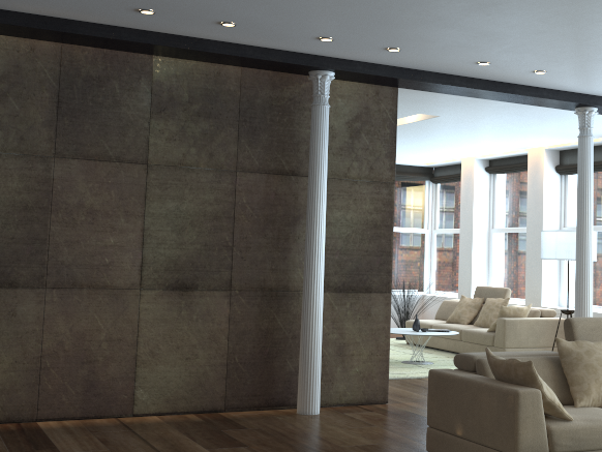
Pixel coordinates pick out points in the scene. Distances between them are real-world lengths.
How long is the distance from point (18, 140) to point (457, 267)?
10.2 m

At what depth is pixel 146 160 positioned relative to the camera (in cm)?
753

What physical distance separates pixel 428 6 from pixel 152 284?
3.20 metres

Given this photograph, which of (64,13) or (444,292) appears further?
(444,292)

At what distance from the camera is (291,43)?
730 cm

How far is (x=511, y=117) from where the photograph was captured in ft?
34.4

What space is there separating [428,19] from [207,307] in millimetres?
3038

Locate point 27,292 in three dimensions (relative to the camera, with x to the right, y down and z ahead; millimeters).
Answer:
(-2054, 492, 7176)

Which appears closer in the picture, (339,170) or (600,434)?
(600,434)

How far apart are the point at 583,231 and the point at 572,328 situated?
2.86 metres

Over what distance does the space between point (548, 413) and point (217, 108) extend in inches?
150

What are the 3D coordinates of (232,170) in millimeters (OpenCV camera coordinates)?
(-576, -475, 7816)

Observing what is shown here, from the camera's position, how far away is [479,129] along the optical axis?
11625 millimetres

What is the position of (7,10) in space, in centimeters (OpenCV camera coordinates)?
(-210, -155, 671)

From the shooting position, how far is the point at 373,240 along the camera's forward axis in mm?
8339

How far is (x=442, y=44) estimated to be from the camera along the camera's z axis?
23.2ft

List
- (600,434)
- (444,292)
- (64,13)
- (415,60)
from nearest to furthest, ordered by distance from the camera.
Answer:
(600,434), (64,13), (415,60), (444,292)

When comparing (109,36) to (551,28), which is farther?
(109,36)

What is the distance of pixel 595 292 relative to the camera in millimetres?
12669

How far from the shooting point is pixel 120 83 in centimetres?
746

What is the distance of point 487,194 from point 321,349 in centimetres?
800

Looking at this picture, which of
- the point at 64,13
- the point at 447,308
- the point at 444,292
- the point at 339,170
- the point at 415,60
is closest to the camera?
the point at 64,13

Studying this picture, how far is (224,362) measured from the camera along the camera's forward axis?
7777 mm
